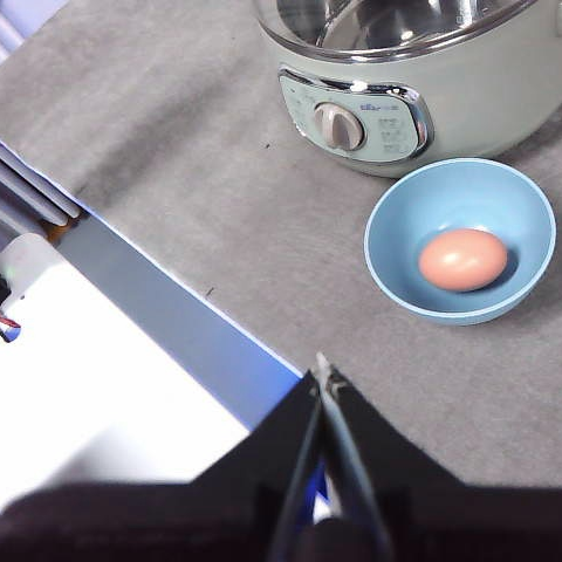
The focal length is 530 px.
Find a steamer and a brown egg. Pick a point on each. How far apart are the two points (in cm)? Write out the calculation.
Steamer: pixel (491, 100), depth ≈ 34.6 cm
Brown egg: pixel (464, 260), depth ≈ 35.5 cm
Difference across the image ≈ 10.6 cm
Depth difference = 35.5 − 34.6 = 0.9 cm
Straight-line distance = √(difference across the image² + depth difference²) = √(10.6² + 0.9²) = 10.6 cm
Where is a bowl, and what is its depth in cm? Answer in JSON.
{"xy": [397, 223], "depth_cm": 38.4}
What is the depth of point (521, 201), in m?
0.357
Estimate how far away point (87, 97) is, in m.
0.629
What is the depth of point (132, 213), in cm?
51.8
